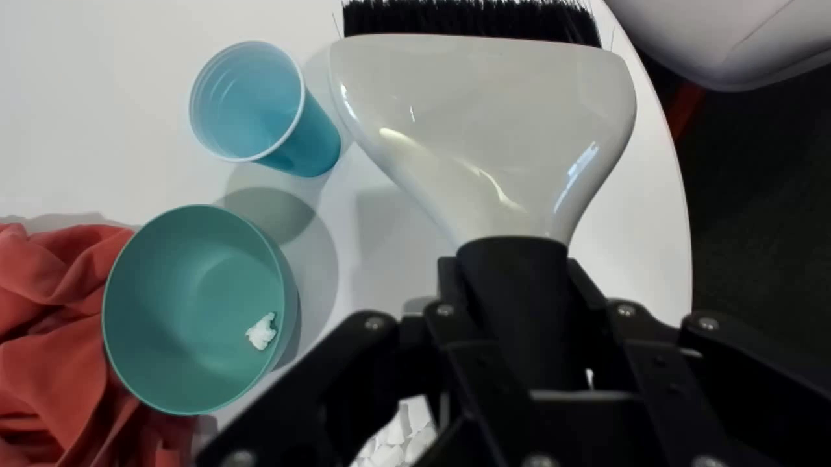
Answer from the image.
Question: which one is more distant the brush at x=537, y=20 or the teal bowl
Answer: The teal bowl.

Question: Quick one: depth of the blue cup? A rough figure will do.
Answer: 400 mm.

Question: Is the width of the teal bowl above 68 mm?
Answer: Yes.

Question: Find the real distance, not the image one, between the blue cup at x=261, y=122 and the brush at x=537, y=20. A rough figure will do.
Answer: 283 mm.

